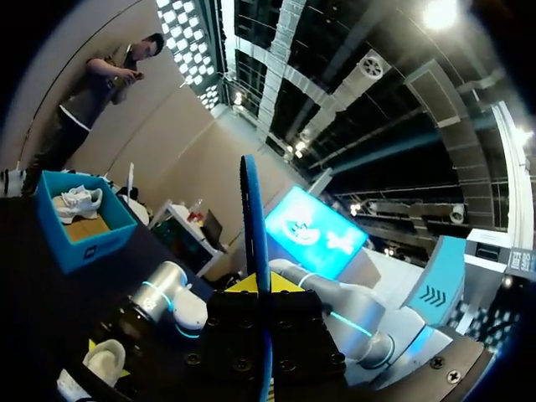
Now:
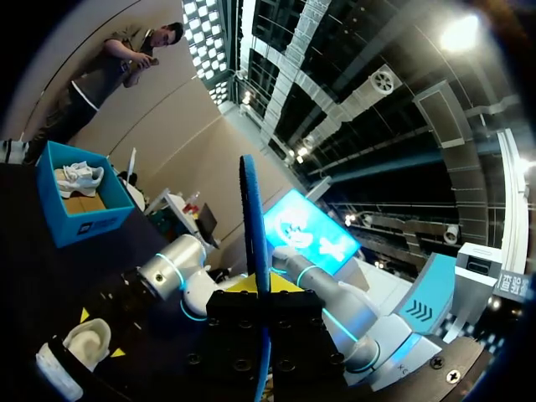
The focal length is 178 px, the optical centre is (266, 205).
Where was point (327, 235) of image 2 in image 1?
[334, 229]
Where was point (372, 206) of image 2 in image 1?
[375, 193]
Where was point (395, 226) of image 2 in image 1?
[401, 211]
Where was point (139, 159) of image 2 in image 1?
[138, 173]
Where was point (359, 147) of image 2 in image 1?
[357, 135]
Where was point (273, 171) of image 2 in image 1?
[273, 169]
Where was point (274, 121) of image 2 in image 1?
[268, 119]
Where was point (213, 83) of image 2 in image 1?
[203, 88]
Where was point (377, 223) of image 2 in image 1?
[382, 209]
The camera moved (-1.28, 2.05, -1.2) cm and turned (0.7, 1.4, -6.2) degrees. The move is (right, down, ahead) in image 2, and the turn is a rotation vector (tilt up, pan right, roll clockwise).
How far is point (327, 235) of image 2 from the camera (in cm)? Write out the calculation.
Match in image 1: (334, 229)
Lens distortion: small
With the camera's turn undone = (334, 229) rotated by (-0.7, -1.4, 6.2) degrees = (326, 238)
Parallax in y = 238 - 235 = 3 px, too small to triangulate
Estimated depth ≈ 167.4 cm
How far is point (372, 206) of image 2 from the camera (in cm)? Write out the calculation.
Match in image 1: (375, 193)
Lens distortion: too large to triangulate
Estimated depth ≈ 583.2 cm
